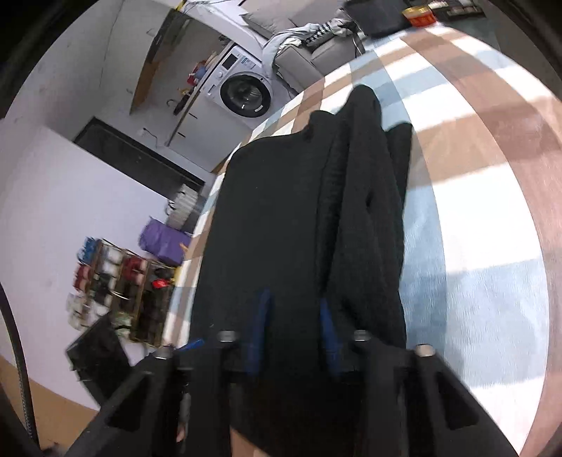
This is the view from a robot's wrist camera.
depth at pixel (411, 107) (cm) = 16.8
viewer distance to pixel (326, 93) (cm) = 31.7
pixel (464, 314) camera range (cm) = 8.7
